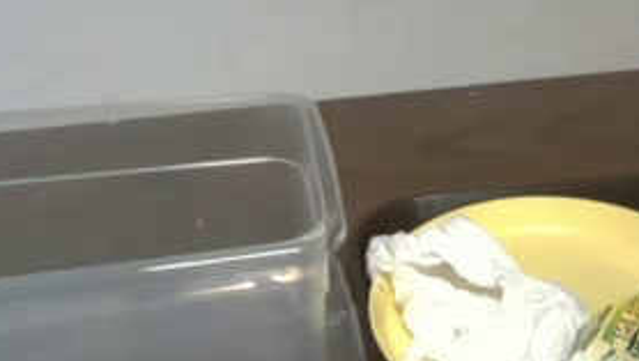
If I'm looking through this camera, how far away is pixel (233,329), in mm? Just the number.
303
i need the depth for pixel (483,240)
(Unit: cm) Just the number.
36.7
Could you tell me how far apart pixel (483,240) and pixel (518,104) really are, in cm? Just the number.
26.0
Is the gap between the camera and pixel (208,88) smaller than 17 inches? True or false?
False
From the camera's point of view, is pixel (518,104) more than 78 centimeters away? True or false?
False
